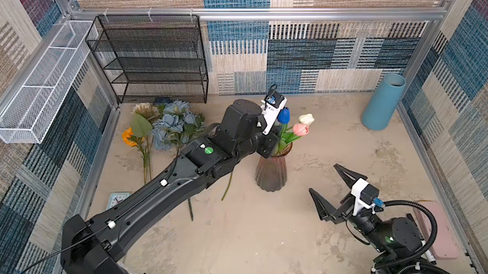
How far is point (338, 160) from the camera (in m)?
1.042
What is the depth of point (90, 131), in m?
1.081
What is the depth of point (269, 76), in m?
1.215
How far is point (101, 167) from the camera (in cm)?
103.6
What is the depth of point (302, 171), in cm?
101.3
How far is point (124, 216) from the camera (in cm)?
43.9
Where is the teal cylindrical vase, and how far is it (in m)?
(381, 110), 1.058 m
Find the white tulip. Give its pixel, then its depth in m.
(306, 119), 0.839 m
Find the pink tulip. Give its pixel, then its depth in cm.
(299, 129), 74.9 cm
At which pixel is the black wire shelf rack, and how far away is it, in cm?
(140, 56), 112.3 cm
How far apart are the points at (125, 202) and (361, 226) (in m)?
0.509
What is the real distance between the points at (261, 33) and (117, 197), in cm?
73.1
